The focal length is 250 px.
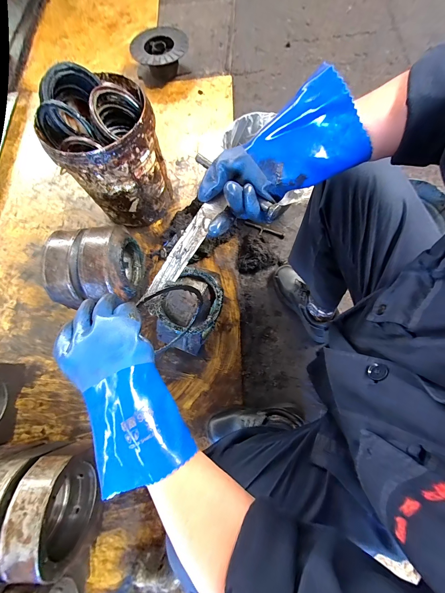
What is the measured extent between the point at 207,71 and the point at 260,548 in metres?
1.543

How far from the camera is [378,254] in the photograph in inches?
16.53

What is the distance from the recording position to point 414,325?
0.259 meters

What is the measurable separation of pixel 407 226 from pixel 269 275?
1.480 ft

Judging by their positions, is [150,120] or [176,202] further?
[176,202]

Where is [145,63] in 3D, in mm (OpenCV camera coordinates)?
(-319, -964, 1034)

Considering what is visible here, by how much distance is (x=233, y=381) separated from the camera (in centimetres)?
73.3

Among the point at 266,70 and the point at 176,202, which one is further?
the point at 266,70

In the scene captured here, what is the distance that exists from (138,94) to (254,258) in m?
0.552

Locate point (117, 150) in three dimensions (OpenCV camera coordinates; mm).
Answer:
(-259, -359, 614)

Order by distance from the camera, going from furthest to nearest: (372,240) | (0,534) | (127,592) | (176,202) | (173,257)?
(176,202) → (127,592) → (0,534) → (372,240) → (173,257)

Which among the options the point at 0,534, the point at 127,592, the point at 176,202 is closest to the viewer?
the point at 0,534

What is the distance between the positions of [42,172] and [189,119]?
24.80 inches

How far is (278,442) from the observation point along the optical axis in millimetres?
370

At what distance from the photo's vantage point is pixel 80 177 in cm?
67.5

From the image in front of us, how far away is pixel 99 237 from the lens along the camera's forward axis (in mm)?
662

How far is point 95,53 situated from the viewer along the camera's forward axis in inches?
47.33

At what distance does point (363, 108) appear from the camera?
0.906 ft

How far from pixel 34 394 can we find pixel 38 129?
739 millimetres

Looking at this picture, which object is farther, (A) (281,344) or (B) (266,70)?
(B) (266,70)

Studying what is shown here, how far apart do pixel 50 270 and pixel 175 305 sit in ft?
1.108

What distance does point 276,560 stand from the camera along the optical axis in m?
0.214

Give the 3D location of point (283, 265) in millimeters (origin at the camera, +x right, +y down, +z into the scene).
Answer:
(195, -98, 795)
